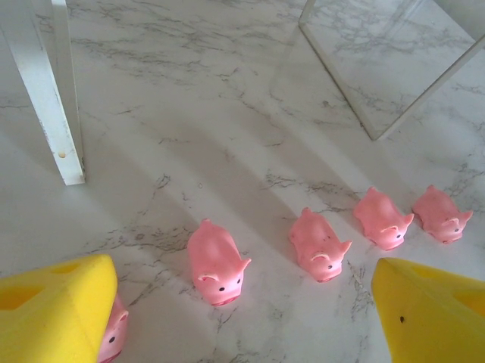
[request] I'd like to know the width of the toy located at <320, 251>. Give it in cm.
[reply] 4.2 cm.
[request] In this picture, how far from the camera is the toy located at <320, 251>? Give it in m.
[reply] 0.191 m.
